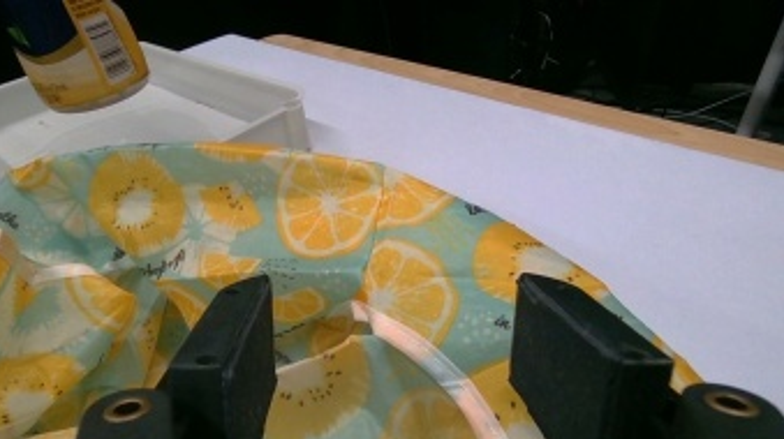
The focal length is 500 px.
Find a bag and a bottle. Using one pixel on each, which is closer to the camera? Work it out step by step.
Bag: pixel (33, 310), depth: about 17.9 cm
Bottle: pixel (75, 40), depth: about 25.6 cm
Depths: 17.9 < 25.6
Closer: bag
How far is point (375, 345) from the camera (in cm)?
15.5
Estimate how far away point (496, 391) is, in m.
0.137
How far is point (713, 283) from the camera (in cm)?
23.8
